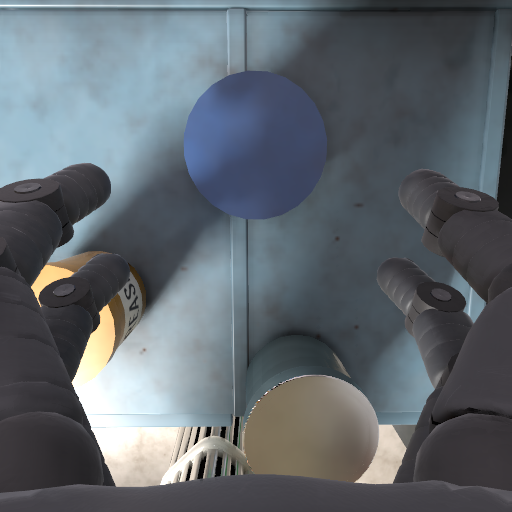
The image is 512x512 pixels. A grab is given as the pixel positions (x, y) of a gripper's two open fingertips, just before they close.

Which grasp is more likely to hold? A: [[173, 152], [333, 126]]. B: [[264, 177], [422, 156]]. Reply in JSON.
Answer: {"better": "A", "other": "finger_hits_object"}

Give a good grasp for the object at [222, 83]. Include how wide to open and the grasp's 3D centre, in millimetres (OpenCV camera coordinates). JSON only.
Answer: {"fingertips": [[174, 147], [335, 160]], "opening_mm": 89, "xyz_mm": [0, -56, 196]}

